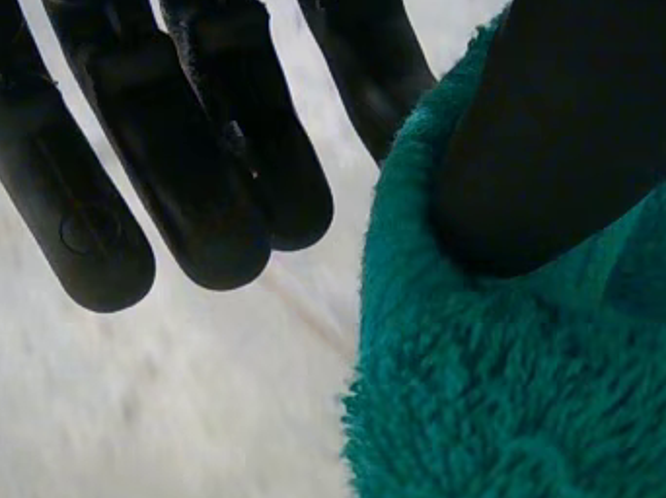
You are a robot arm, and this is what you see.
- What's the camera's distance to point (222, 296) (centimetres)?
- About 68.3 centimetres
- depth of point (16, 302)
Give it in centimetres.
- About 69.3 centimetres
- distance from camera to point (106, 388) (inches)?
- About 24.8 inches
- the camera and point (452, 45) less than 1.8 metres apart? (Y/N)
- Y
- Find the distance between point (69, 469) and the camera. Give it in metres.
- About 0.585 metres
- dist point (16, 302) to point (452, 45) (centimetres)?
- About 54.5 centimetres
